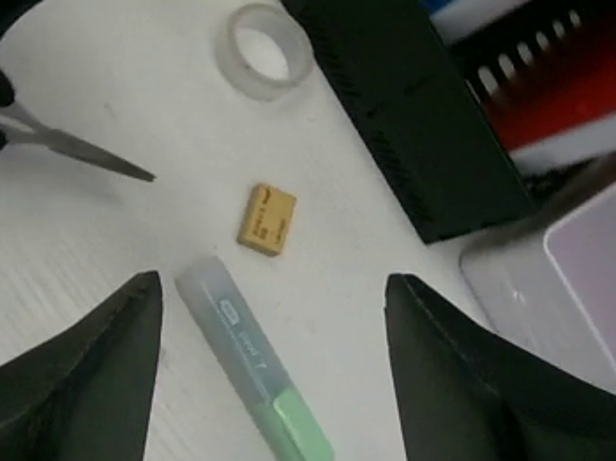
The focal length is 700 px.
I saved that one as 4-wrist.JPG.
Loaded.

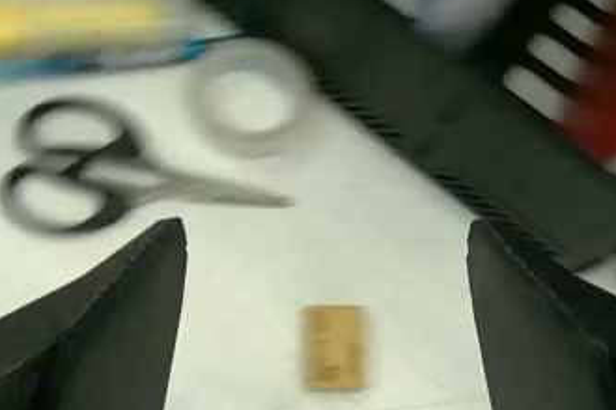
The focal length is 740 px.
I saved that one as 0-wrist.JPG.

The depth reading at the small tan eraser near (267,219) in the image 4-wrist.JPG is 0.354 metres.
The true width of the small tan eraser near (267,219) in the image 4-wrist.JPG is 0.024 metres.
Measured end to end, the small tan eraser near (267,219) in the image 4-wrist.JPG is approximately 0.035 metres.
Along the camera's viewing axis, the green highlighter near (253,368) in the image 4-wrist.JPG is 0.329 metres out.
